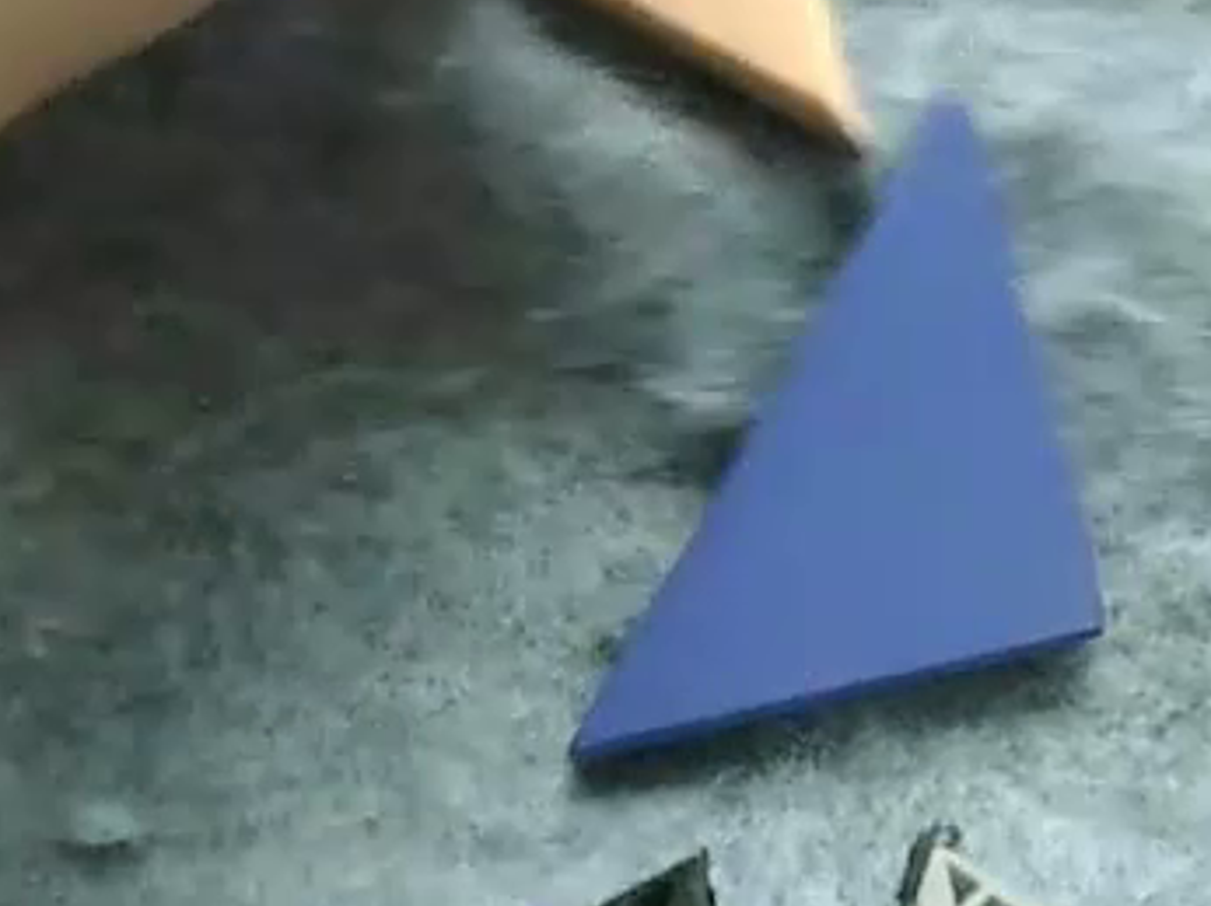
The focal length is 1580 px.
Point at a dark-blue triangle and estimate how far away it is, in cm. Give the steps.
Pixel: (894, 529)
Edges: (757, 426), (1101, 622)
Apparent size = √((1101 − 757)² + (622 − 426)²) = 396 px
True size ≈ 3.4 cm
Distance from the camera = focal length × true size ÷ apparent size = 1580 × 3.4 ÷ 396 = 13.6 cm
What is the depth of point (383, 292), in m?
0.148
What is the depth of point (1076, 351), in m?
0.142
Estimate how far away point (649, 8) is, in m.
0.143
